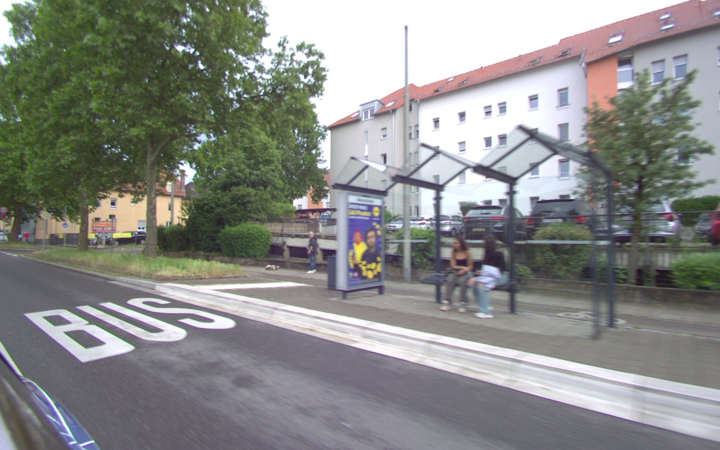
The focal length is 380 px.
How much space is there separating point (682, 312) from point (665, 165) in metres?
5.02

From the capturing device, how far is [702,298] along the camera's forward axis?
8024mm

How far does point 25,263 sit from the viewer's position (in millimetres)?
19346

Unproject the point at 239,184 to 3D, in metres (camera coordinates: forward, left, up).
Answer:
(27.29, 8.80, 2.84)

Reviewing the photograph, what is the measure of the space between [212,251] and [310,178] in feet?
68.5

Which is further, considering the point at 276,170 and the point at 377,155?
the point at 377,155

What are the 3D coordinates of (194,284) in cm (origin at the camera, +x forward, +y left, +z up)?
(952, 422, -148)

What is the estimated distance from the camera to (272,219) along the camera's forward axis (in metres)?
24.4

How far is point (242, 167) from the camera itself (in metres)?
25.4

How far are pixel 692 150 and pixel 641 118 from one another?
55.3 inches

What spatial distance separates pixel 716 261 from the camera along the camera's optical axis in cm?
824

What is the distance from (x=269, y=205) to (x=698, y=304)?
2016cm

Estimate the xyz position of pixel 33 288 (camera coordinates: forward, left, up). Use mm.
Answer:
(10436, 9183, -1723)

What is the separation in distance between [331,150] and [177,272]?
34.1 meters

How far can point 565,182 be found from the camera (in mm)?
28574

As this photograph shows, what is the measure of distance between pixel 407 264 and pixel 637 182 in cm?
652

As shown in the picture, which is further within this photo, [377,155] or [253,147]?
[377,155]

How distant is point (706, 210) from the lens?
9.15 m

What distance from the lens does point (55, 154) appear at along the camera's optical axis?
1913cm

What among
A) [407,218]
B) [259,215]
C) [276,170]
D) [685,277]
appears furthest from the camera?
[276,170]

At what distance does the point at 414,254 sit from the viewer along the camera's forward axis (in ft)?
42.3

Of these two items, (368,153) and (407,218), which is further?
(368,153)

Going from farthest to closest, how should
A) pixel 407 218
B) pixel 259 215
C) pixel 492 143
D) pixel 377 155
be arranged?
pixel 377 155 > pixel 492 143 > pixel 259 215 > pixel 407 218
